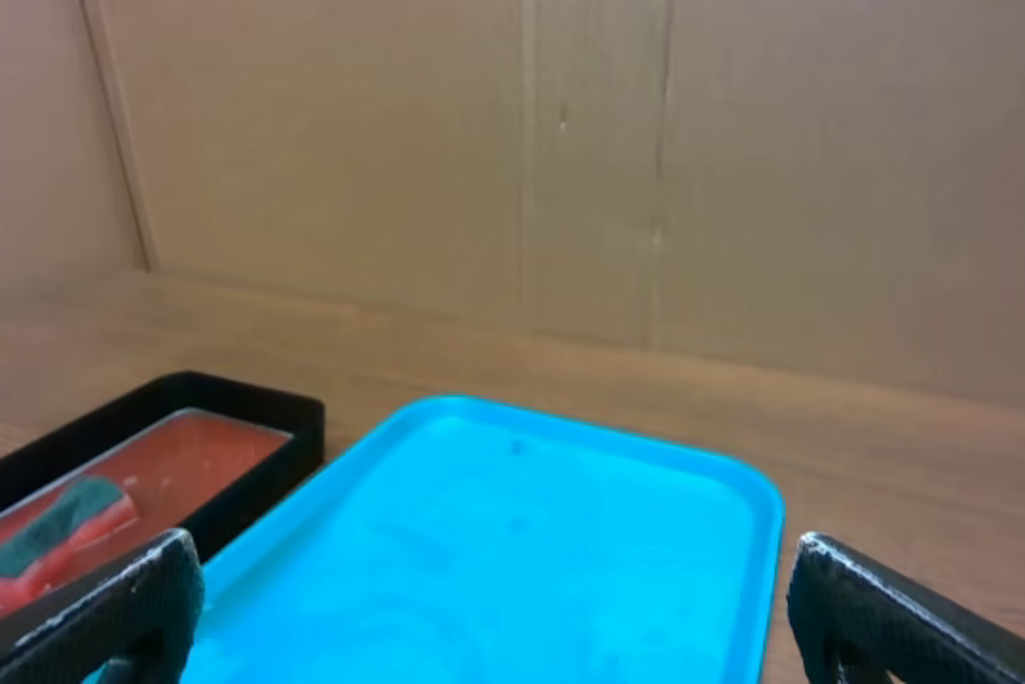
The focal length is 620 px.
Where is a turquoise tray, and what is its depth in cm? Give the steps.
Location: (524, 548)
Opposite edges: (234, 540), (779, 540)
Size in pixels = 779 − 234 = 545 px
Physical size ≈ 33.2 cm
Depth = focal length × physical size ÷ size in pixels = 620 × 33.2 ÷ 545 = 37.8 cm
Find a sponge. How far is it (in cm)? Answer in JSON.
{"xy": [10, 572], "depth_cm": 35.6}
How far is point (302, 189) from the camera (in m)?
0.80
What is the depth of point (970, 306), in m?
0.50
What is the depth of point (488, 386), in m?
0.59
